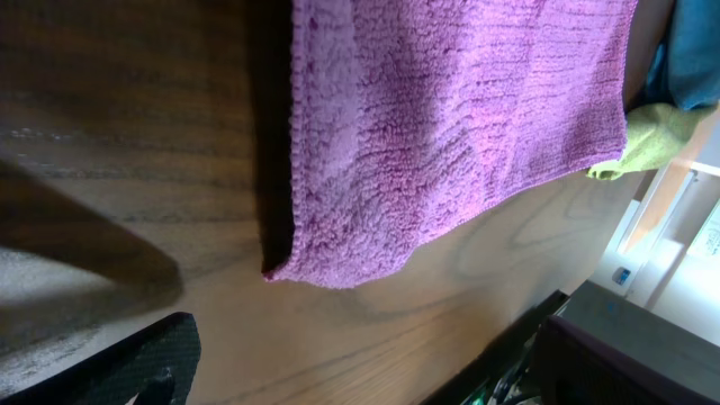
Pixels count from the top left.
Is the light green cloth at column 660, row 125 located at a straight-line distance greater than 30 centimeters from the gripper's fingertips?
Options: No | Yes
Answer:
Yes
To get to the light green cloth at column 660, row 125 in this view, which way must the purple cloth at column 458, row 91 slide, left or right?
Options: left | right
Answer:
right
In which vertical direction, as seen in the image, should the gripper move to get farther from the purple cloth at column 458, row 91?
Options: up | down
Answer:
down
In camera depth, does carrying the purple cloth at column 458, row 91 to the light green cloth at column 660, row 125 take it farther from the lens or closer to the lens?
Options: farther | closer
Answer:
farther
